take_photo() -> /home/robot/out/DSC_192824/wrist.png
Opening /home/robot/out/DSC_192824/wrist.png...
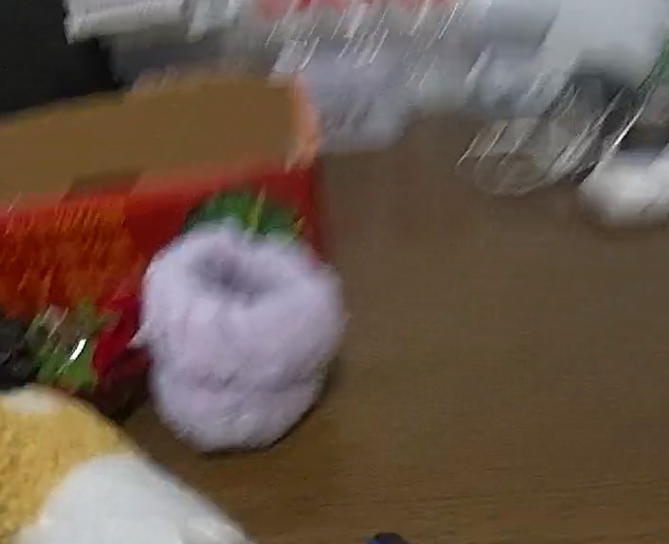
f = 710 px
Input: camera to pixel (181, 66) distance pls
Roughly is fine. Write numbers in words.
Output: fifty-nine centimetres
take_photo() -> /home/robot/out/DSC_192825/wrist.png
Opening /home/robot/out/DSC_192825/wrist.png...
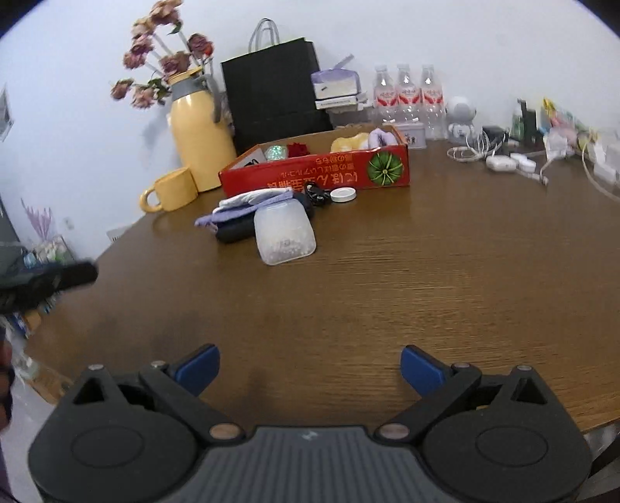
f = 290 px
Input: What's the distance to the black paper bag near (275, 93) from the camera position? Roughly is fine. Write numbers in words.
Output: sixty-three centimetres
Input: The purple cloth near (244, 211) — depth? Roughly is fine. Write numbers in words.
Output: thirty-eight centimetres
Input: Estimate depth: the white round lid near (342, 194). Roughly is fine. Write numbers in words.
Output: forty-three centimetres
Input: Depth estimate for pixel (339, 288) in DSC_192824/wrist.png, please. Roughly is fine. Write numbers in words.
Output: thirty-eight centimetres
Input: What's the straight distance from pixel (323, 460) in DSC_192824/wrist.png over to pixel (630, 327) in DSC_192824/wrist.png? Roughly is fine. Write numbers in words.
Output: seventeen centimetres
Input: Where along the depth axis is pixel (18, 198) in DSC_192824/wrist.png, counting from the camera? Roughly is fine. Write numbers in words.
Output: fifty-four centimetres
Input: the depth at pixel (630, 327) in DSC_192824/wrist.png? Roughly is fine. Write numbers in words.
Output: thirty-three centimetres
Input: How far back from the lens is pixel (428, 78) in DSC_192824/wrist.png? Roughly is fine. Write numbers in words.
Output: sixty-six centimetres
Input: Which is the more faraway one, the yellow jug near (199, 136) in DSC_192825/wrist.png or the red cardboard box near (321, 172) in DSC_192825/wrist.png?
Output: the yellow jug
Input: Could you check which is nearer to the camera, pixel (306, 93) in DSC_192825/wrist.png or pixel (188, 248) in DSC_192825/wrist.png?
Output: pixel (188, 248) in DSC_192825/wrist.png
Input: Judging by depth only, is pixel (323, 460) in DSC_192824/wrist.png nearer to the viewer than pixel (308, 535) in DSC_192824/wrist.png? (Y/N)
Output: N
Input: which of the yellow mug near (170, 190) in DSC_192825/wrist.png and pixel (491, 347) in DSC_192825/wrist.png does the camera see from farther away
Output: the yellow mug near (170, 190) in DSC_192825/wrist.png
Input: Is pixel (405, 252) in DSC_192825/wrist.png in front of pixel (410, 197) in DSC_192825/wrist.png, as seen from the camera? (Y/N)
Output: Y
